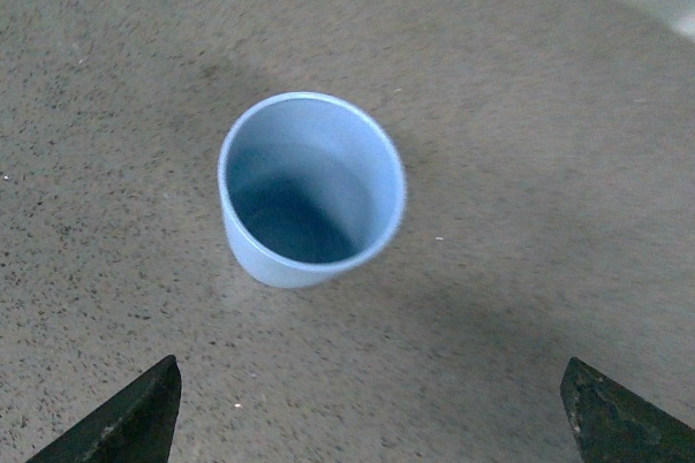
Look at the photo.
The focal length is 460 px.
Input: Which way should I jog the tool to line it up with the cup, left or right? Reply in plain English.
Output: Pretty sure it's left.
Input: remaining end effector advance to the cup (inches)? Reply in plain English.
Output: About 6.6 inches along the axis.
